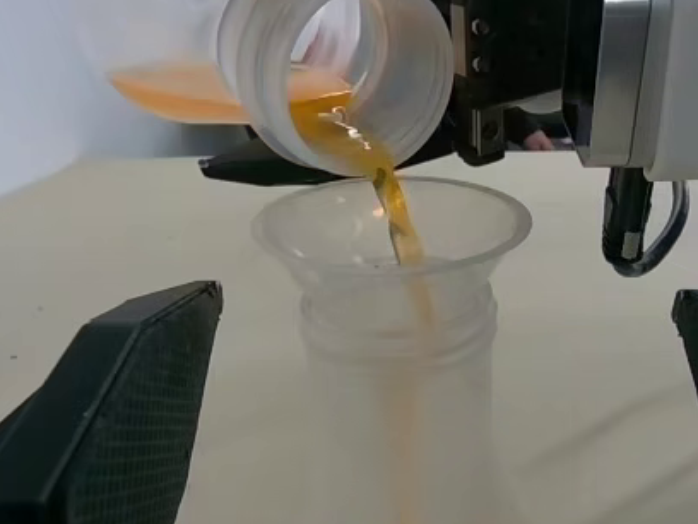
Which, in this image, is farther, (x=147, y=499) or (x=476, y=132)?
(x=476, y=132)

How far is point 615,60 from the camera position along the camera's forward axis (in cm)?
13.4

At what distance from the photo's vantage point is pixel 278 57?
158 mm

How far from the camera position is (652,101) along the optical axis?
136 mm

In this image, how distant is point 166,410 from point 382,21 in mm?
110

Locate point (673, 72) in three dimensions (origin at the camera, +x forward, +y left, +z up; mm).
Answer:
(131, -66, 39)

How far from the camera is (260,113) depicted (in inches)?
6.52

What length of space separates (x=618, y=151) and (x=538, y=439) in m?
0.17

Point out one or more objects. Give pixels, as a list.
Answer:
- funnel (392, 225)
- bottle (402, 470)

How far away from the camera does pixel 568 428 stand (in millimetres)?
289

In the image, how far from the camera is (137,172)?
80.3 cm

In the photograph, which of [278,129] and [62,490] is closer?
[62,490]

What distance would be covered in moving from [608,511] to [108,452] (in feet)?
0.76

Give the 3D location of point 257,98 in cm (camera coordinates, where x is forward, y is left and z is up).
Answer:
(16.4, 2.2, 3.9)

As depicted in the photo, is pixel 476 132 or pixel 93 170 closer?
pixel 476 132

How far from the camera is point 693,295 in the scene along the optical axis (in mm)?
97

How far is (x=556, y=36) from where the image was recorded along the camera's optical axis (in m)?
0.16

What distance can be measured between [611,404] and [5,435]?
11.34 inches
